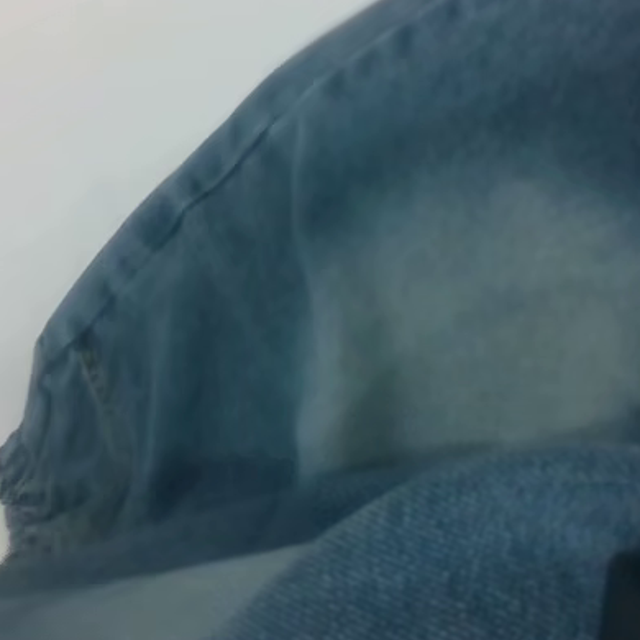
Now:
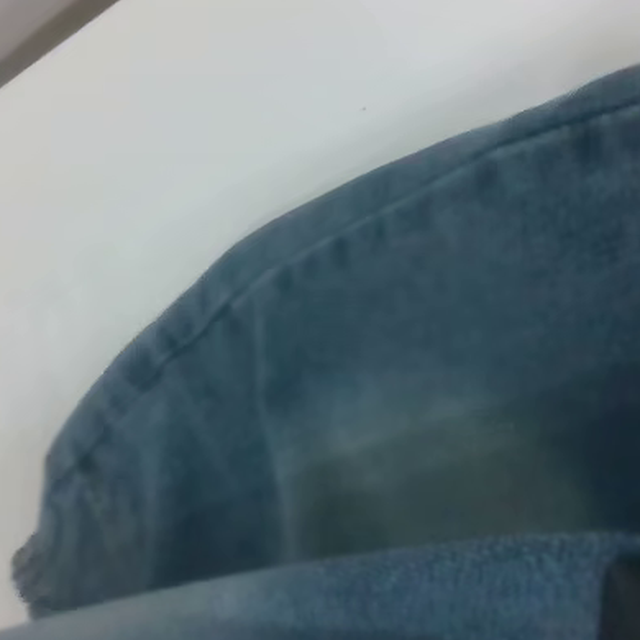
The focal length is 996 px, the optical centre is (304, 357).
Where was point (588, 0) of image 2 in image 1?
out of view
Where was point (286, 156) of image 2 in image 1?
out of view
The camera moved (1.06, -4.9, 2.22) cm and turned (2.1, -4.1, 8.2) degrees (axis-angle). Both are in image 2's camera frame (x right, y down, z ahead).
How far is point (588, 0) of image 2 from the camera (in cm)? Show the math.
Same point in image 1: out of view, so can't triangulate
Depth by eye ≈ 26.0 cm
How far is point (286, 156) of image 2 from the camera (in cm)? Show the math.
Same point in image 1: out of view, so can't triangulate
Depth by eye ≈ 35.5 cm
